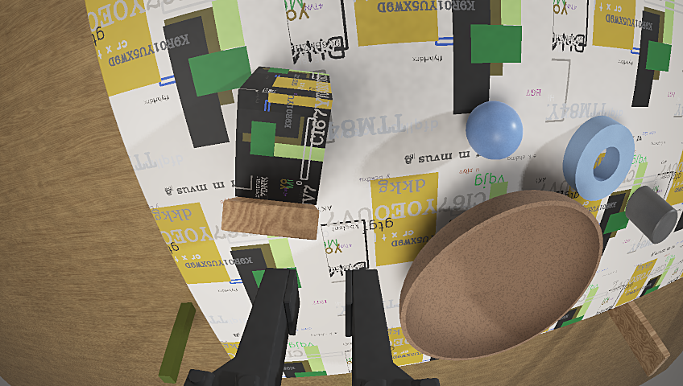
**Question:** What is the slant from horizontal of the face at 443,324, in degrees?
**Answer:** 44

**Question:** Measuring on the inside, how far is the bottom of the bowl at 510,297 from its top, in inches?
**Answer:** 1.9

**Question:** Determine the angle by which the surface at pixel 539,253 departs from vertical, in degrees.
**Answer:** 63

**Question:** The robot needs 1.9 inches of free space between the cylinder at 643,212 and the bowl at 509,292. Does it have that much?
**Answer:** yes

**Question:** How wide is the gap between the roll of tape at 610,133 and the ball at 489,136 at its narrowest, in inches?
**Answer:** 2.6

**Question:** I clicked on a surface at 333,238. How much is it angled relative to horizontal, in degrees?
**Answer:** 0

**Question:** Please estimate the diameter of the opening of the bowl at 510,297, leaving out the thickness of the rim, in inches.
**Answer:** 6.8

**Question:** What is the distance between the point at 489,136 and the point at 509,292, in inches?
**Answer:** 7.4

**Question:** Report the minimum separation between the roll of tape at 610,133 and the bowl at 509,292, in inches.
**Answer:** 0.7

